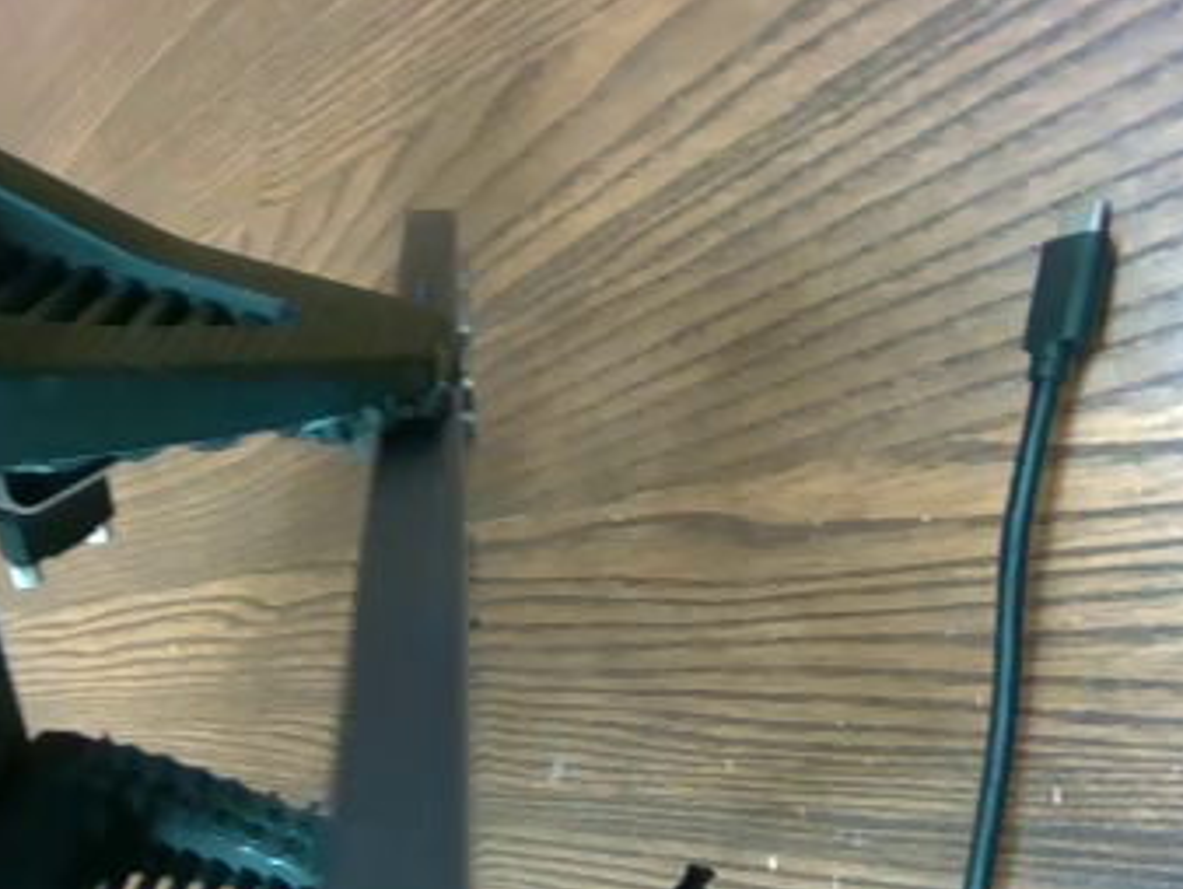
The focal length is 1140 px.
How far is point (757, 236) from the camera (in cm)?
24.9
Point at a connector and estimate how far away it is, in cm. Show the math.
Pixel: (1079, 250)
Edge pixels: (1054, 378), (1089, 199)
Size in pixels = √((1089 - 1054)² + (378 - 199)²) = 182 px
Physical size ≈ 3.4 cm
Depth = focal length · physical size / size in pixels = 1140 · 3.4 / 182 = 21.3 cm
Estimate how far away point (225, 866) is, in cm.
16.2
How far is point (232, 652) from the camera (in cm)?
41.2
